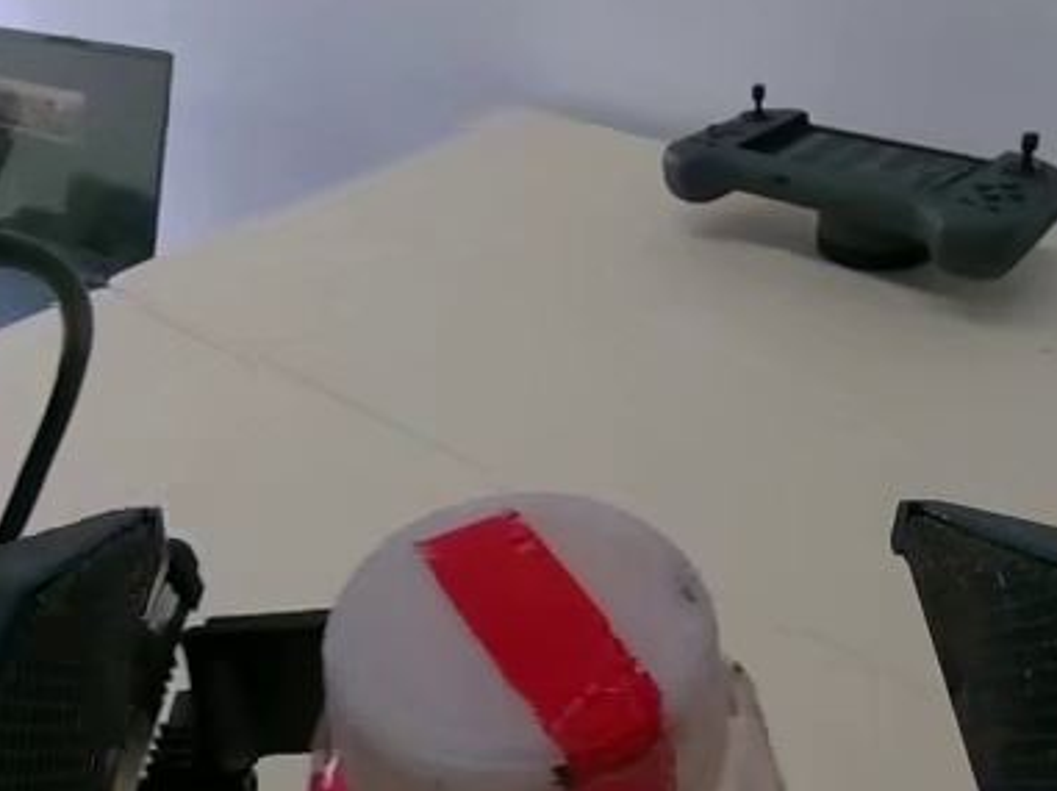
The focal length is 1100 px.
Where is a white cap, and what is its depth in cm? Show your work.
Position in the image: (520, 686)
Edge pixels: (328, 702), (728, 702)
Apparent size = 728 - 328 = 400 px
Physical size ~ 3.4 cm
Distance from the camera = focal length * physical size / apparent size = 1100 * 3.4 / 400 = 9.3 cm
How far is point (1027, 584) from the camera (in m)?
0.082
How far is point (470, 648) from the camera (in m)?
0.091
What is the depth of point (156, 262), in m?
0.714
